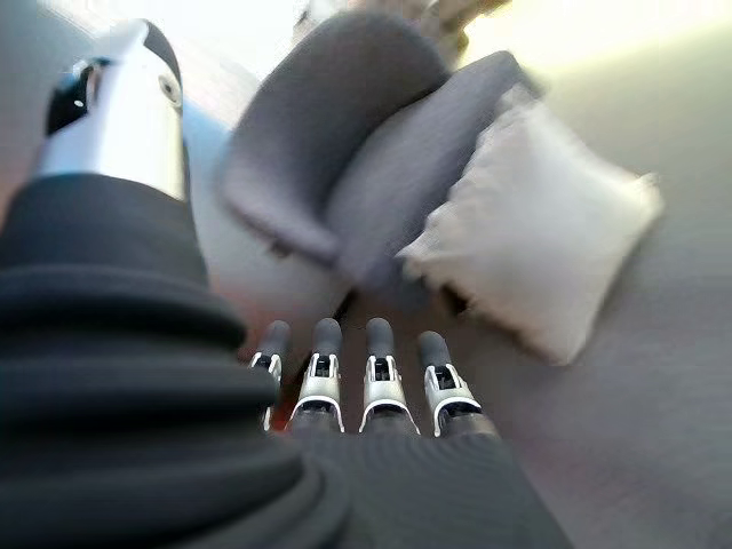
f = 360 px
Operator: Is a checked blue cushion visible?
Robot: No
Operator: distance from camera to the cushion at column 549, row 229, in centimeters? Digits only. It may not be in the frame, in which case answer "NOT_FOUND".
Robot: 63.3
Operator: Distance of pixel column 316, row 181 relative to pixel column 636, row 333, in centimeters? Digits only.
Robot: 92.3
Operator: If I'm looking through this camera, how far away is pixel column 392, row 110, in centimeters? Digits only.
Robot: 114.6
